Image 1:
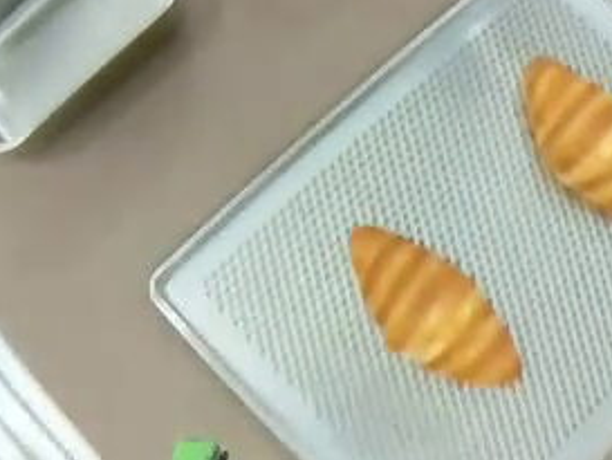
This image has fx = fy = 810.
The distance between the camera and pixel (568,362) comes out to 0.54 m.
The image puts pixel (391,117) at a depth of 0.58 m.
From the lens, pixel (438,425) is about 0.54 m away.
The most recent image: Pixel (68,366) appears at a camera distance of 0.57 m.
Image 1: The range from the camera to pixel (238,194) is 0.58 m.
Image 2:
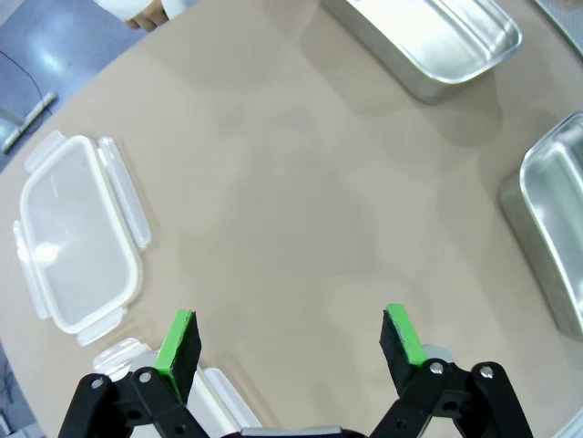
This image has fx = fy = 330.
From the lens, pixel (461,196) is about 0.25 m away.
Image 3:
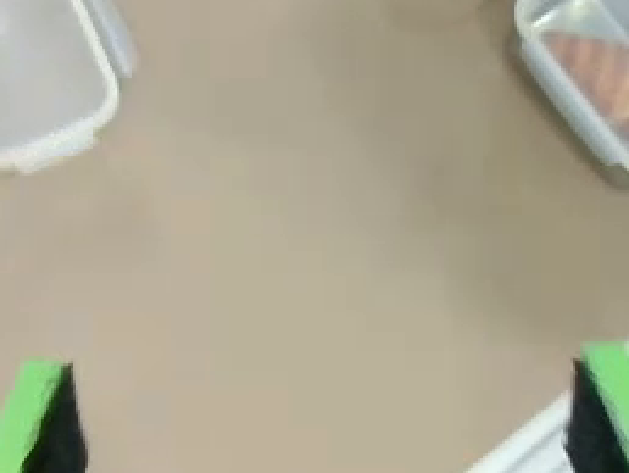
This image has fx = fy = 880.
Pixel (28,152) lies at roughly 0.65 m from the camera.
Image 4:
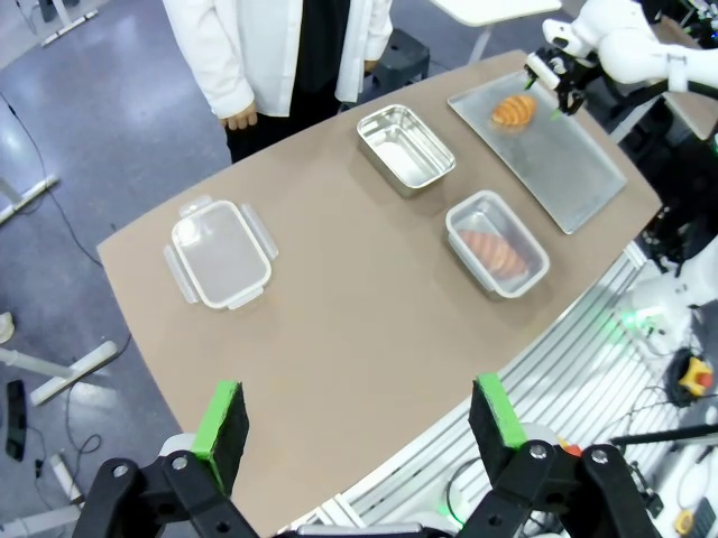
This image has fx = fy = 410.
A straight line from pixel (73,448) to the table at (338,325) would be 1.45 m long.
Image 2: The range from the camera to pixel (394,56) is 0.23 m.
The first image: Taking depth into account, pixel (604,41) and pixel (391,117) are 0.18 m apart.
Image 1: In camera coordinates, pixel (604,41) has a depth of 0.58 m.
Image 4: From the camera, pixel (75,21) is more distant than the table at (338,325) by 1.36 m.
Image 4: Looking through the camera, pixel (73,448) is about 1.28 m away.
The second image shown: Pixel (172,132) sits 0.28 m from the camera.
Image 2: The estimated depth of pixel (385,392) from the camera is 0.24 m.
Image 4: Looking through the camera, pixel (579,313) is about 0.87 m away.
